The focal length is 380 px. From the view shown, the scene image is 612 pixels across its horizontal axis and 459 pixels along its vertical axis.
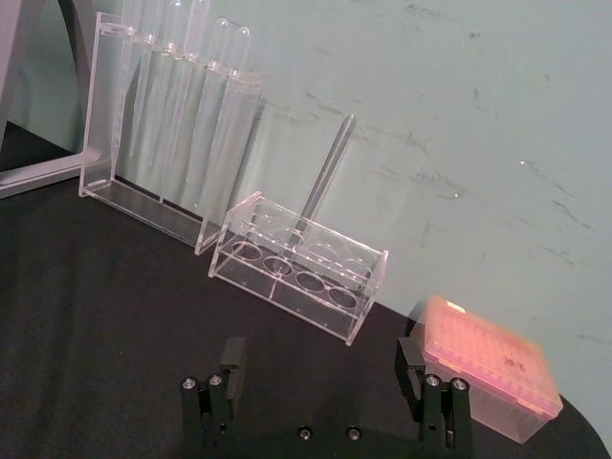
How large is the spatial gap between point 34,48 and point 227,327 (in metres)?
0.42

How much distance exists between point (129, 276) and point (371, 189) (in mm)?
247

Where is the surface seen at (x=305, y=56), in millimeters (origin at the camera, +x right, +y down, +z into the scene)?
(2, -168, 364)

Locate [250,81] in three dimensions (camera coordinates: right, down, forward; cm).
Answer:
(-4.8, -13.2, 33.4)

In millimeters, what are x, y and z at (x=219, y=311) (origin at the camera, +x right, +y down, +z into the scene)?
(-75, 73, 336)

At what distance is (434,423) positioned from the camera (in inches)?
4.81

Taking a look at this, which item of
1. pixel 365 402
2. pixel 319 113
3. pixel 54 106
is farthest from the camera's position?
pixel 54 106

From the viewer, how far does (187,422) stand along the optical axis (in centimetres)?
12.6

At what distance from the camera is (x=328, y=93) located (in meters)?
0.37

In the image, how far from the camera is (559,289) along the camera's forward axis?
14.68 inches

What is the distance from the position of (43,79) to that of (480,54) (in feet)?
1.63

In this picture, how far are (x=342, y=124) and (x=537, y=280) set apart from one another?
25.1 cm

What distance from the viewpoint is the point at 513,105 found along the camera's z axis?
32.8 centimetres

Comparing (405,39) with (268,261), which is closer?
(405,39)

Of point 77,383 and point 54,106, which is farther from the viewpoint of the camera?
point 54,106

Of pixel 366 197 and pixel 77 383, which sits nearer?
pixel 77 383

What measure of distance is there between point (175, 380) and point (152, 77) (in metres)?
0.32

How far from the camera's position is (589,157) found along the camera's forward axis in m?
0.33

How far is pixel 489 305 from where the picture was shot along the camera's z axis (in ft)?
1.31

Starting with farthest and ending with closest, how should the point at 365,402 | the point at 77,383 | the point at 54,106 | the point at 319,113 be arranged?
the point at 54,106 → the point at 319,113 → the point at 365,402 → the point at 77,383

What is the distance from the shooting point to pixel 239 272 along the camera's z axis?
0.39 metres

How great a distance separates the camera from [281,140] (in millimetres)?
402

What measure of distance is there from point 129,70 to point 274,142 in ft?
0.53
